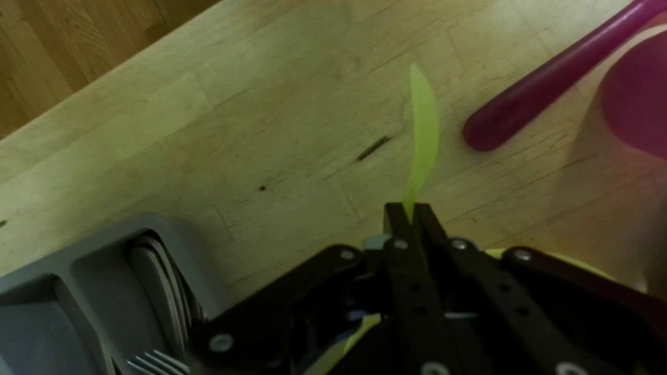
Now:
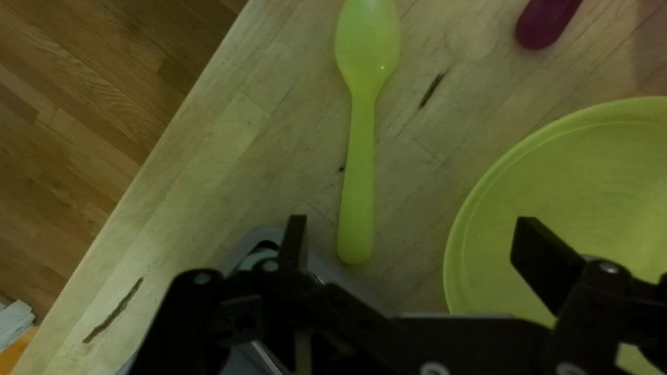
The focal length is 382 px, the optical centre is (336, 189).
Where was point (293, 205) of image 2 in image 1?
[201, 206]
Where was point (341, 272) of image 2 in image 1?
[220, 291]
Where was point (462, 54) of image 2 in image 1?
[412, 127]
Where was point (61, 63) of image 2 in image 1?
out of view
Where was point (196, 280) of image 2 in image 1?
on the gripper
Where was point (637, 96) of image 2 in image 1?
[546, 227]
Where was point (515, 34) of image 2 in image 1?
[462, 128]
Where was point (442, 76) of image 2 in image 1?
[387, 139]
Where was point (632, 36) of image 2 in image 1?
[558, 172]
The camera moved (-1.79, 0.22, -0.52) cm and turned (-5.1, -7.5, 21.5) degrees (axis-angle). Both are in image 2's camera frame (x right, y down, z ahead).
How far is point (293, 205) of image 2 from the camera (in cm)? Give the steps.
Match in image 1: (201, 206)
Lens distortion: small
Corrected for the turn = (201, 206) rotated by (5.1, 7.5, -21.5) degrees = (263, 210)
Parallax in x = 263 − 293 = -30 px
Pixels from centre = 263 − 336 = -73 px
Depth = (focal length × move right − pixels from centre × move ahead) / parallax = (382 × (-1.79) − (-73) × (-0.52)) / (-30) = (-683.78 − 37.96) / (-30) = -721.74 / (-30) = 24.1 cm
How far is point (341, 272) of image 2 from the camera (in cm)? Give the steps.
Match in image 1: (220, 291)
Lens distortion: small
Corrected for the turn = (220, 291) rotated by (5.1, 7.5, -21.5) degrees = (310, 279)
Parallax in x = 310 − 341 = -31 px
Pixels from centre = 310 − 336 = -26 px
Depth = (focal length × move right − pixels from centre × move ahead) / parallax = (382 × (-1.79) − (-26) × (-0.52)) / (-31) = (-683.78 − 13.52) / (-31) = -697.3 / (-31) = 22.5 cm
